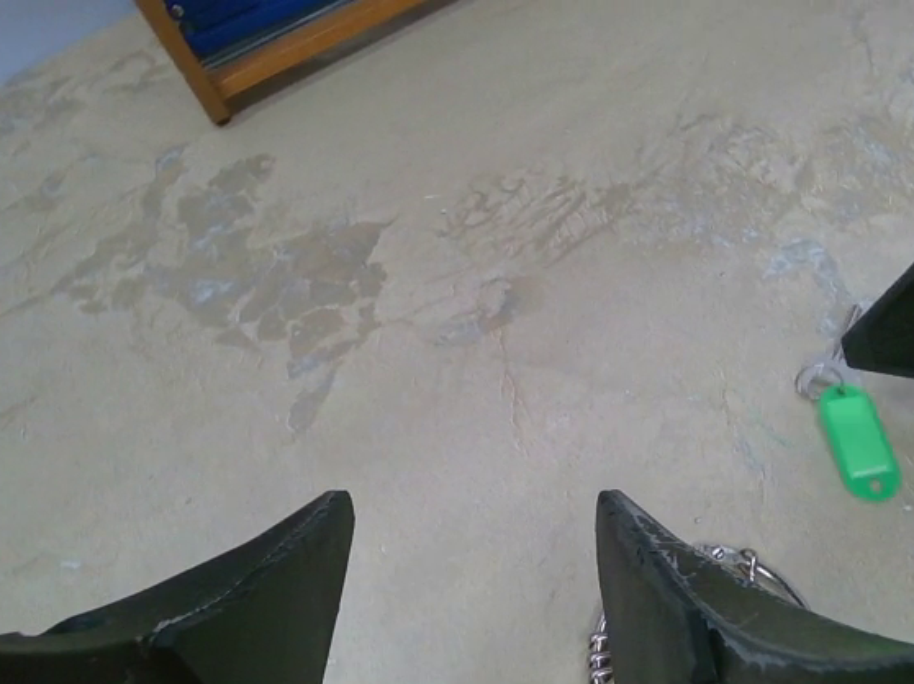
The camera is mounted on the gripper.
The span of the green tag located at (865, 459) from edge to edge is 22 mm.
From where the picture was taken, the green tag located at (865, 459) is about 250 mm away.
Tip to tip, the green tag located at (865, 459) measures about 49 mm.
